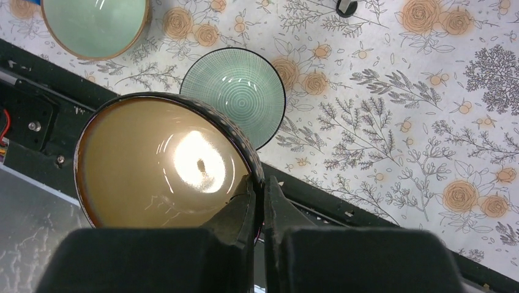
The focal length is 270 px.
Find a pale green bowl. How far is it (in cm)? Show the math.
Position in the image: (231, 79)
Edges: (199, 59), (281, 119)
Apparent size = √((281 - 199)² + (119 - 59)²) = 102 px
Physical size ≈ 10.6 cm
Distance = focal length × physical size / apparent size = 270 × 10.6 / 102 = 28.1 cm
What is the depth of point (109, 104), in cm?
13.1
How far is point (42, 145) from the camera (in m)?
0.355
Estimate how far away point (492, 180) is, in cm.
30.9
